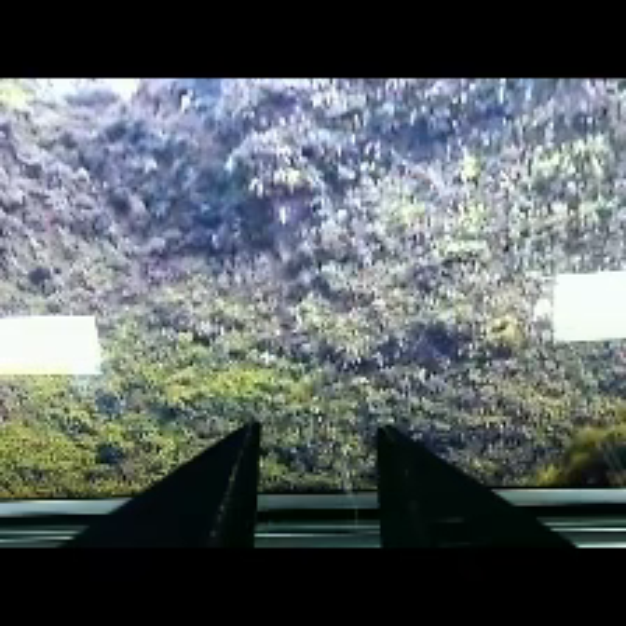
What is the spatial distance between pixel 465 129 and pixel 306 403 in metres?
0.19

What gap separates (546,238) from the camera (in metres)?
0.37

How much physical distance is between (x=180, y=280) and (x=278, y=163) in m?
0.09

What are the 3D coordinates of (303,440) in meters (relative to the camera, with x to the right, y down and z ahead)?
(0.003, 0.073, 0.437)

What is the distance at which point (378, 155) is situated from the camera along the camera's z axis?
1.190ft

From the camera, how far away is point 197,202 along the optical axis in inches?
15.15

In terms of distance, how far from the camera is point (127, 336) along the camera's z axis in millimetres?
423

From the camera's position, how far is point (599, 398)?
403 millimetres

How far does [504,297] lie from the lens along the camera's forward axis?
15.13 inches

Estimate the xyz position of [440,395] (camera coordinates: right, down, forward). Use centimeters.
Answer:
(8.7, 4.2, 41.3)

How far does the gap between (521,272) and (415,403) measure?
103 mm

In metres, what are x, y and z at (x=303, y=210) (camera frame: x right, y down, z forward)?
(0.002, -0.066, 0.379)

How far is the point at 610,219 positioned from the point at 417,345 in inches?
4.94

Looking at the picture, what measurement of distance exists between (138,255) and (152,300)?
0.03 m

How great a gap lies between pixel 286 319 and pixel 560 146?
17.9 cm

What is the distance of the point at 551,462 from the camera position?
42.4 cm

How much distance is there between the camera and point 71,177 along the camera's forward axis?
1.279ft

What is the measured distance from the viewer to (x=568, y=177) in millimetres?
355
